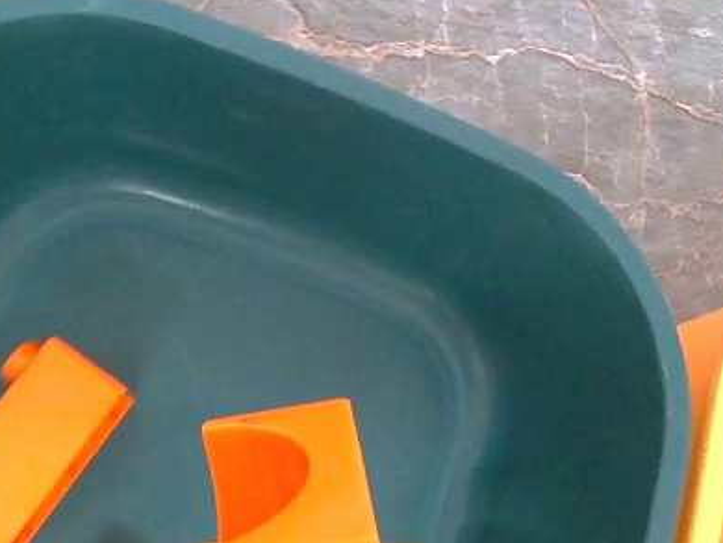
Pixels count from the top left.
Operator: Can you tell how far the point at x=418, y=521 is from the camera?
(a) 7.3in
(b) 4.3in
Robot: (a)
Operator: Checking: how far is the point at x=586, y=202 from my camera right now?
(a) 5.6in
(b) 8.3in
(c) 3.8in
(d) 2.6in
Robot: (a)
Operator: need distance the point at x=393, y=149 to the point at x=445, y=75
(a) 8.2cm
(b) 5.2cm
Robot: (a)
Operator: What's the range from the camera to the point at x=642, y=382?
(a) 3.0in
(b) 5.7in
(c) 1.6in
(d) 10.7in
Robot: (b)
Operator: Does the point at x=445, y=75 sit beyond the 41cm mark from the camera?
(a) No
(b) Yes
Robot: (a)
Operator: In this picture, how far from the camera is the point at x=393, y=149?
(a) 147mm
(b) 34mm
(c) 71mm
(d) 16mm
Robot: (a)
